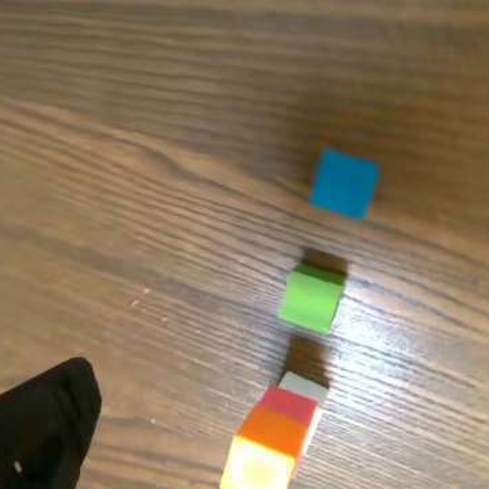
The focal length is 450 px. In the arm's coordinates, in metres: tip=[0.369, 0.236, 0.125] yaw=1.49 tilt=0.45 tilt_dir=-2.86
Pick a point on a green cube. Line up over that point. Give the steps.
Green cube: at (315, 284)
Going straight down, the gripper lands at: (355, 288)
Offset right in the picture ≈ -0.018 m
Offset up in the picture ≈ 0.006 m
Picture right, in the arm's axes = (cos(yaw), sin(yaw)) = (cos(1.49), sin(1.49)) = (0.081, 0.997)
Picture up, in the arm's axes = (-sin(yaw), cos(yaw)) = (-0.997, 0.081)
Move = offset right · picture right + offset up · picture up = -0.018 · (0.081, 0.997) + 0.006 · (-0.997, 0.081) = (-0.007, -0.017) m
Target = tip + move = (0.369, 0.236) + (-0.007, -0.017) = (0.362, 0.219) m
Length of the move = √((-0.007)² + (-0.017)²) = 0.018 m
Lined up before the move (within 0.02 m)? 0.018 < 0.02, so yes
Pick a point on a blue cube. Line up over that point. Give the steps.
Blue cube: at (345, 181)
Going straight down, the gripper lands at: (355, 288)
Offset right in the picture ≈ -0.004 m
Offset up in the picture ≈ 0.055 m
Picture right, in the arm's axes = (cos(yaw), sin(yaw)) = (cos(1.49), sin(1.49)) = (0.081, 0.997)
Picture up, in the arm's axes = (-sin(yaw), cos(yaw)) = (-0.997, 0.081)
Move = offset right · picture right + offset up · picture up = -0.004 · (0.081, 0.997) + 0.055 · (-0.997, 0.081) = (-0.055, 0.000) m
Target = tip + move = (0.369, 0.236) + (-0.055, 0.000) = (0.314, 0.236) m
Length of the move = √((-0.055)² + 0.000²) = 0.055 m
Lined up before the move (within 0.02 m)? 0.055 ≥ 0.02, so no
